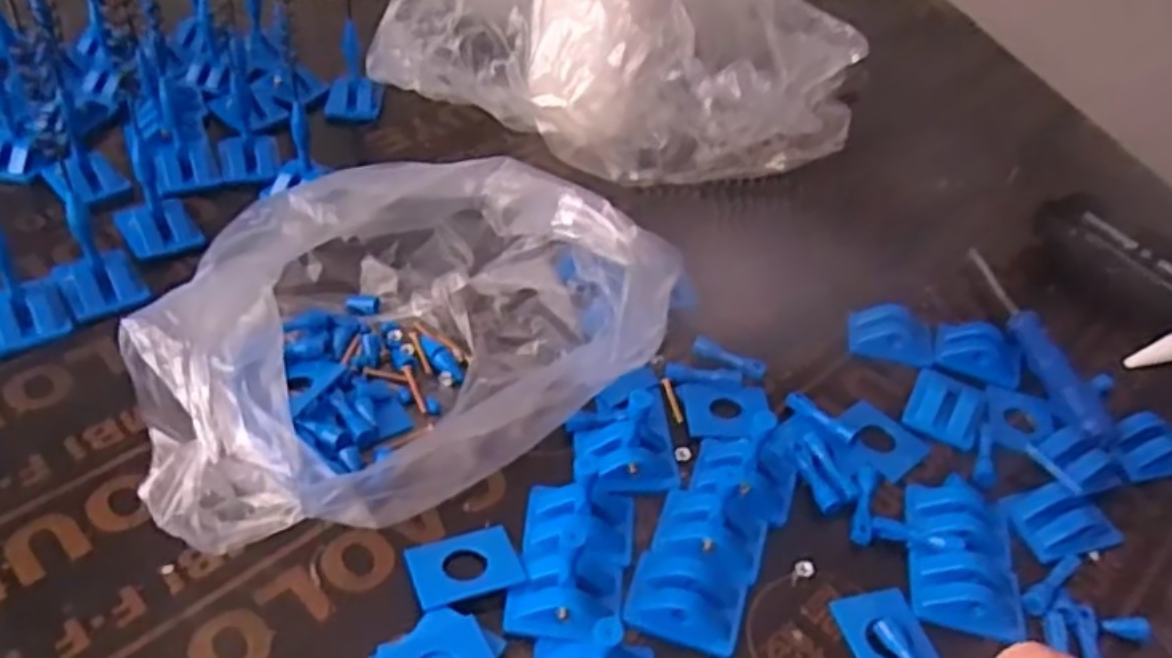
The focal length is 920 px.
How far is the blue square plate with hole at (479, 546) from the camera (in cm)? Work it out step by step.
Opposite edges: (411, 582), (517, 551)
Real span ≈ 4.3 cm
Span in pixels = √((517 - 411)² + (582 - 551)²) = 110 px
Distance from the camera = focal length · real span / span in pixels = 920 · 4.3 / 110 = 36.0 cm
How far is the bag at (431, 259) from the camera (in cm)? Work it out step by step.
Opposite edges: (126, 369), (680, 277)
Real span ≈ 24.9 cm
Span in pixels = √((680 - 126)² + (369 - 277)²) = 562 px
Distance from the camera = focal length · real span / span in pixels = 920 · 24.9 / 562 = 40.8 cm
